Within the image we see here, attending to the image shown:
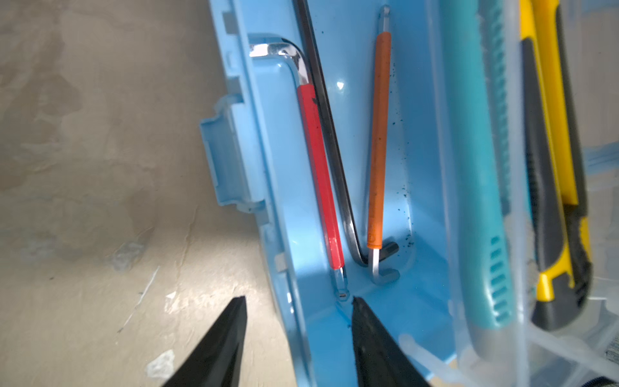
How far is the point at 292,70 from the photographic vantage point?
0.477 ft

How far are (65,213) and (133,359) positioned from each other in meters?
0.088

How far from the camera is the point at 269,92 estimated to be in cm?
14.4

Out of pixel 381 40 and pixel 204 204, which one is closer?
pixel 204 204

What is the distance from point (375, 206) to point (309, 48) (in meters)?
0.117

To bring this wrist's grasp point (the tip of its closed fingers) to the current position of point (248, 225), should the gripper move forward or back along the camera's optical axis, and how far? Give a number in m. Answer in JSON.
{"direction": "forward", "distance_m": 0.055}

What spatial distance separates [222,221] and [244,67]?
0.308ft

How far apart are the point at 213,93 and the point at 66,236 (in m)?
0.107

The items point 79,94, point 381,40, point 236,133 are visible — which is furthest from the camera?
point 381,40

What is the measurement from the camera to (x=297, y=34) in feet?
0.479

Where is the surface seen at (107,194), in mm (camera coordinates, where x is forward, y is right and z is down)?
(119, -105, 4)

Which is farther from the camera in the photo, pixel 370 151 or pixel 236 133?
pixel 370 151

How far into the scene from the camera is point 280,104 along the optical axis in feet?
0.481

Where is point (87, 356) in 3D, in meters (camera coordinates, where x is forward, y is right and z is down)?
(0.121, -0.117, 0.089)

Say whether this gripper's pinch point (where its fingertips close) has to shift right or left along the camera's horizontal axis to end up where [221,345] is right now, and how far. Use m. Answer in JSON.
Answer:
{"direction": "left", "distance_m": 0.023}

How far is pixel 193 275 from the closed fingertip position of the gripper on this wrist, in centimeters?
7.9

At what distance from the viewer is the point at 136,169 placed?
0.406 ft

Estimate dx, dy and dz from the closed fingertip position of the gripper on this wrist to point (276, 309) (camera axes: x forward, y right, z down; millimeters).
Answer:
(67, -15, 34)

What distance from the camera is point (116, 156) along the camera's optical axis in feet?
0.393

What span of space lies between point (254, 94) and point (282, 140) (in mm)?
70

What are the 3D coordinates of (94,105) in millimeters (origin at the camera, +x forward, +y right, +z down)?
(115, -108, -40)

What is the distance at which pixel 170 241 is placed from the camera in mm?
132

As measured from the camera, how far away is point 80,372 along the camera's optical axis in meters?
0.120

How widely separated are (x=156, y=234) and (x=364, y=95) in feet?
0.551

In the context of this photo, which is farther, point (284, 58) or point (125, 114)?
point (284, 58)

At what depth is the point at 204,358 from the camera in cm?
6.3

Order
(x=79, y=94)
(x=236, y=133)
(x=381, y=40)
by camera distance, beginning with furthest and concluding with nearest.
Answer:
(x=381, y=40) > (x=79, y=94) > (x=236, y=133)
